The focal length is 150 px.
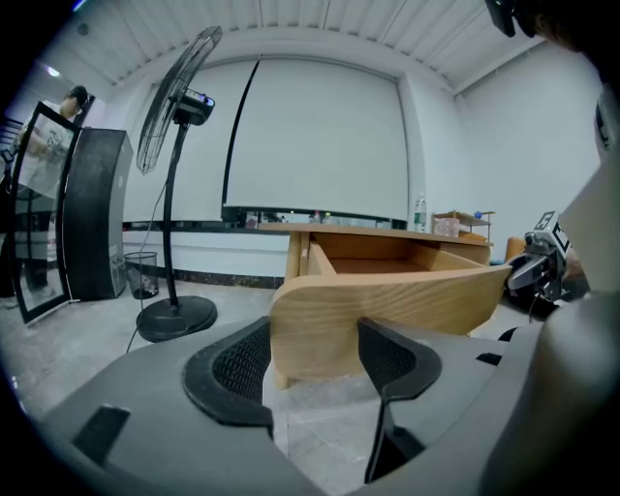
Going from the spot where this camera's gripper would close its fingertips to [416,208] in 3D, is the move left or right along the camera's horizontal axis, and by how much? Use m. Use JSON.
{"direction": "right", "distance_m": 0.528}

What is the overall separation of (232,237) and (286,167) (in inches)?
28.78

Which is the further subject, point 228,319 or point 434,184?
point 434,184

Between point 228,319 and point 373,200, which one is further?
point 373,200

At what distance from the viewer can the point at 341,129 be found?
115.3 cm

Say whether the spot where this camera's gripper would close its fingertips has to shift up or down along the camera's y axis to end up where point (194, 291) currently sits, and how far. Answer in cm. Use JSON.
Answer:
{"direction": "down", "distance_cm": 26.9}

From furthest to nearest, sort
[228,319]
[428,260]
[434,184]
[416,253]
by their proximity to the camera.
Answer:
[434,184] > [228,319] > [416,253] > [428,260]

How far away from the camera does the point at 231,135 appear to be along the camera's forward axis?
103.8 cm

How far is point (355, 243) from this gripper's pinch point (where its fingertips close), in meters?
0.32

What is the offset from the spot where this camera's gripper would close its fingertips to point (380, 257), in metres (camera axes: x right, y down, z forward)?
(0.198, -0.021, 0.315)

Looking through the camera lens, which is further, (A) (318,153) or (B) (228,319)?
(A) (318,153)

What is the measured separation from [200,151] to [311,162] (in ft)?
3.47

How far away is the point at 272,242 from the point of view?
3.364ft

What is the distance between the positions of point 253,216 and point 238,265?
494 mm

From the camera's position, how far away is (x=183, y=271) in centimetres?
96.5

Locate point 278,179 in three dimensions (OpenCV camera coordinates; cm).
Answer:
(-29.1, -56.5, 115.1)

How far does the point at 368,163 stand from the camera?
122.2 cm

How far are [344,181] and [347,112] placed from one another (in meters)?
0.77

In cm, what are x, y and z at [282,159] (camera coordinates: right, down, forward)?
(-26.3, -75.0, 113.2)

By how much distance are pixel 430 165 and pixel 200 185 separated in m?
2.17

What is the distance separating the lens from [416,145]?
1137 millimetres

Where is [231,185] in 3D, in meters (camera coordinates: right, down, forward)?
(-0.703, -0.525, 1.106)

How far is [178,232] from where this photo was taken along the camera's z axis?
104.3cm

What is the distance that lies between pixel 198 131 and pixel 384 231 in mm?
1818

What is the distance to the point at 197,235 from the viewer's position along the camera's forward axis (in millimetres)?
1001

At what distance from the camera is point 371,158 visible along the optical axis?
122.0 centimetres

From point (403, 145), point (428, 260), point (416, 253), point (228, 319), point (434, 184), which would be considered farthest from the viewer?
point (403, 145)
